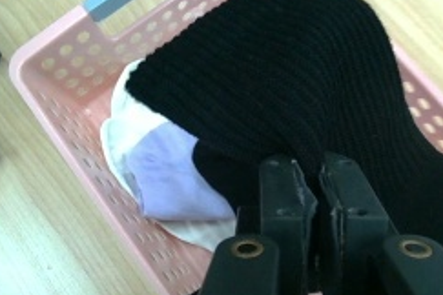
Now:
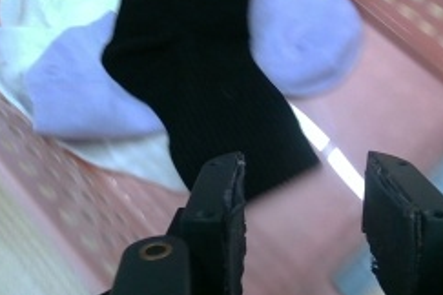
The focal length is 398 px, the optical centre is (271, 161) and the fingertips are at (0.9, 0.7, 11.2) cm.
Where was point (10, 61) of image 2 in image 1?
[116, 144]
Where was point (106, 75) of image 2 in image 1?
[194, 169]
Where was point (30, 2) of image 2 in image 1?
[134, 97]
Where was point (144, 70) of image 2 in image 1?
[222, 172]
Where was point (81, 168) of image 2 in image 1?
[166, 239]
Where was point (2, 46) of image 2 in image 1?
[112, 133]
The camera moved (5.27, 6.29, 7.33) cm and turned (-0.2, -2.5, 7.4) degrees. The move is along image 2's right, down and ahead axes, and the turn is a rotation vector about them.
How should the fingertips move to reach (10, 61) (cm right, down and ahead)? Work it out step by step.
Match in image 1: (116, 144)
Lens distortion: small
Corrected for the turn = (116, 144) rotated by (0.2, 2.5, -7.4) degrees = (135, 162)
Parallax in x = 135 - 10 = 125 px
Pixels from centre = 135 - 271 = -136 px
Depth = (focal length · move right - pixels from centre · move ahead) / parallax = (398 · 5.27 - (-136) · 7.33) / 125 = (2097.46 - (-996.88)) / 125 = 3094.34 / 125 = 24.8 cm
Right of the camera ≈ -16.5 cm
Down from the camera ≈ -6.4 cm
Offset = (right, down, depth) - fingertips = (-16.5, -6.4, 24.8) - (0.9, 0.7, 11.2) = (-17.4, -7.1, 13.6) cm
Is that point where the fingertips would close? no
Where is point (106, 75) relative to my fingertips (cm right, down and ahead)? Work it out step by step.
Match in image 1: (194, 169)
Lens distortion: small
Corrected for the turn = (194, 169) rotated by (0.2, 2.5, -7.4) degrees = (213, 176)
Parallax in x = 213 - 106 = 107 px
Pixels from centre = 213 - 271 = -58 px
Depth = (focal length · move right - pixels from centre · move ahead) / parallax = (398 · 5.27 - (-58) · 7.33) / 107 = (2097.46 - (-425.14)) / 107 = 2522.6 / 107 = 23.6 cm
Right of the camera = (x - centre x) · depth / focal length = (106 - 271) · 23.6 / 398 = -9.8 cm
Down from the camera = (y - centre y) · depth / focal length = (75 - 161) · 23.6 / 398 = -5.1 cm
Offset = (right, down, depth) - fingertips = (-9.8, -5.1, 23.6) - (0.9, 0.7, 11.2) = (-10.7, -5.8, 12.4) cm
Is that point where the fingertips would close? no
